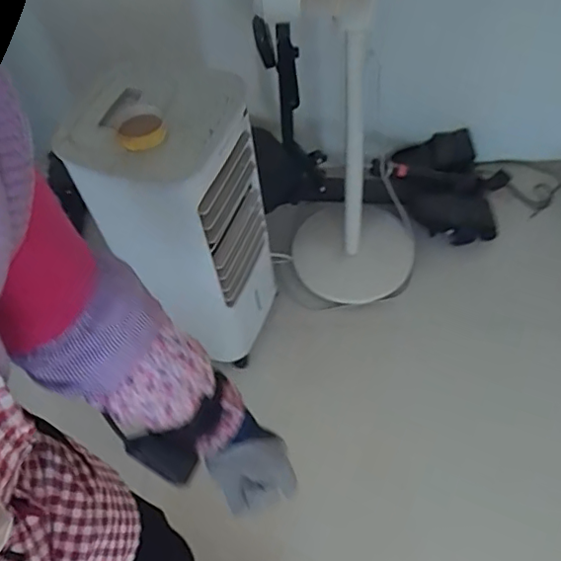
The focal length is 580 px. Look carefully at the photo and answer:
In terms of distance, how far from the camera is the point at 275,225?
1.660 meters

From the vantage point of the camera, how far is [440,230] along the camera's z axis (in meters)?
1.645

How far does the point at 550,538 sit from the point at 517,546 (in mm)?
83

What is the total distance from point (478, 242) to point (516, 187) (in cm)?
24.0

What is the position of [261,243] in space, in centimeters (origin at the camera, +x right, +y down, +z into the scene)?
(-4.6, -8.9, 140.5)

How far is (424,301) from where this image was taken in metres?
1.704

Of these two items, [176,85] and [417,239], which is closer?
[176,85]

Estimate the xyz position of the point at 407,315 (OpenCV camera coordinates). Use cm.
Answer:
(37.2, 10.3, 170.9)

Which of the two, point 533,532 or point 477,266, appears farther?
point 477,266

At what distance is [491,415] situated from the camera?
63.84 inches

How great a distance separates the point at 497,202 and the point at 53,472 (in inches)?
60.60

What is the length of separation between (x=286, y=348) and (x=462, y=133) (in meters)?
0.828

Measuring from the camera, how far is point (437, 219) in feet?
5.388

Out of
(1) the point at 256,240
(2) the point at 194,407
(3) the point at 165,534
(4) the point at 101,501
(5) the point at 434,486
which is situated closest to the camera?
(2) the point at 194,407

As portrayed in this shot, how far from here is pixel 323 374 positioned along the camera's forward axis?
5.568ft

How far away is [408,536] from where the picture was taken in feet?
5.049

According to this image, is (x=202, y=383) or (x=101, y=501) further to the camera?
(x=101, y=501)

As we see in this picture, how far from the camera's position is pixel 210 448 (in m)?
0.585

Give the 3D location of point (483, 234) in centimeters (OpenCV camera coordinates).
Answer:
(59.5, -13.5, 170.9)

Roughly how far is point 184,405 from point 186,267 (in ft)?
1.898

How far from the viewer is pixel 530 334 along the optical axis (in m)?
1.641

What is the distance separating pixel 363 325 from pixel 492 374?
0.389 meters

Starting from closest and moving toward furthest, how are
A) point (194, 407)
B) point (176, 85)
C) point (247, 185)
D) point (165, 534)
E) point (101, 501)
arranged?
point (194, 407)
point (101, 501)
point (165, 534)
point (176, 85)
point (247, 185)
